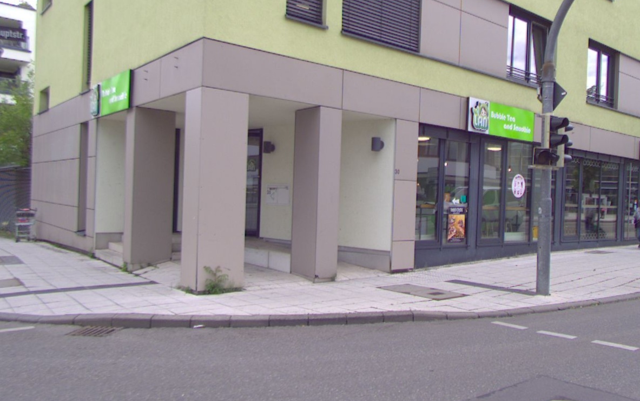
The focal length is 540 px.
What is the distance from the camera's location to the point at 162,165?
11.6 meters

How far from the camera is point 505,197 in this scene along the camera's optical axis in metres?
13.8

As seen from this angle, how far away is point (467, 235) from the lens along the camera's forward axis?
42.5ft

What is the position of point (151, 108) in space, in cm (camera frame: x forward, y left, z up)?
(1145, 348, 183)

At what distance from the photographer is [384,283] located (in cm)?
974

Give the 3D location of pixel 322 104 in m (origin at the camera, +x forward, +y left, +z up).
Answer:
(10.07, -0.07, 1.72)

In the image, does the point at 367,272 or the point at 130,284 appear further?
the point at 367,272

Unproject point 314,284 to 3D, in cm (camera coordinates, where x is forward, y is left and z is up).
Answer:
(958, 9, -143)

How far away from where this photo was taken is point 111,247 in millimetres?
13433

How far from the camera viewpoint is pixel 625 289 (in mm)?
9080

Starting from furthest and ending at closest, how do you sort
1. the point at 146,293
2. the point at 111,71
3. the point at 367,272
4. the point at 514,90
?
the point at 514,90 → the point at 111,71 → the point at 367,272 → the point at 146,293

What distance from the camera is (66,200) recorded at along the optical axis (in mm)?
15790

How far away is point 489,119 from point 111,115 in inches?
360

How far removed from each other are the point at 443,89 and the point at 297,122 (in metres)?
3.59

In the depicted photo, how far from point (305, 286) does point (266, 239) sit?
4225 millimetres

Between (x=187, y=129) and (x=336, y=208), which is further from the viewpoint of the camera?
(x=336, y=208)

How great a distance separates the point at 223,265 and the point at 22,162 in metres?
20.1

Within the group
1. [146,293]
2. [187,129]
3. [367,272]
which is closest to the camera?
[146,293]

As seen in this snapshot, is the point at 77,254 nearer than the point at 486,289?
No

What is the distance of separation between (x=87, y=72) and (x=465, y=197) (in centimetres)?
1042

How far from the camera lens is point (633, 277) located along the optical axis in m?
10.2

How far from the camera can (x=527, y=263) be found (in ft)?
40.4

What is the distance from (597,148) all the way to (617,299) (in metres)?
9.29
